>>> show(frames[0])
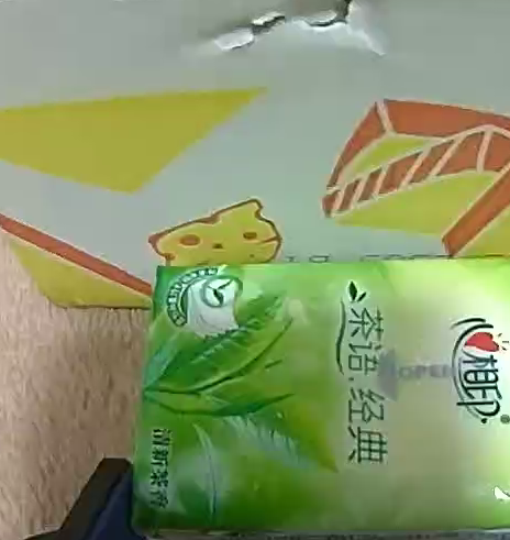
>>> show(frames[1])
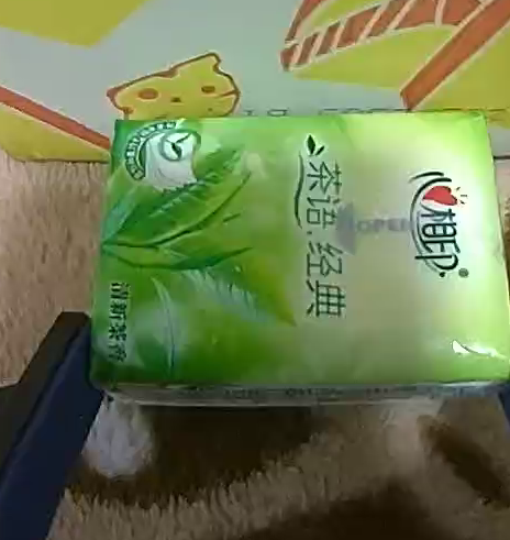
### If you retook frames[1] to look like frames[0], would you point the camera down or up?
Up.

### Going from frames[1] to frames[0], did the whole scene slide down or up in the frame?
Down.

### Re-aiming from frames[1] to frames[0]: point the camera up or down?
Up.

